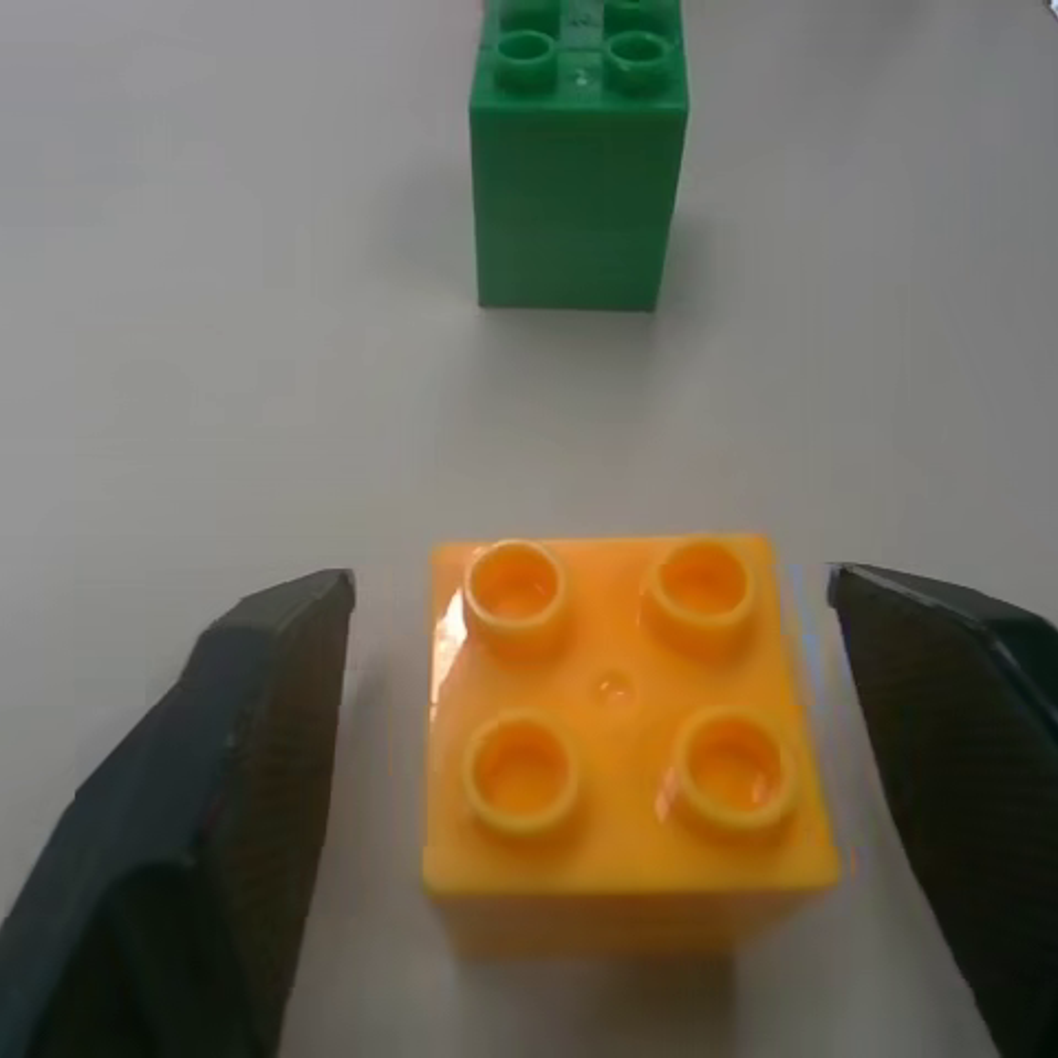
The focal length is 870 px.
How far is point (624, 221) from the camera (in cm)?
12.9
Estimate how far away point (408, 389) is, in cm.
13.4
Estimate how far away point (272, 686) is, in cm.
7.2
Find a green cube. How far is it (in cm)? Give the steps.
Pixel: (578, 104)
Opposite edges: (472, 155), (679, 155)
Apparent size = 679 − 472 = 207 px
Real size ≈ 2.9 cm
Distance = focal length × real size / apparent size = 870 × 2.9 / 207 = 12.2 cm
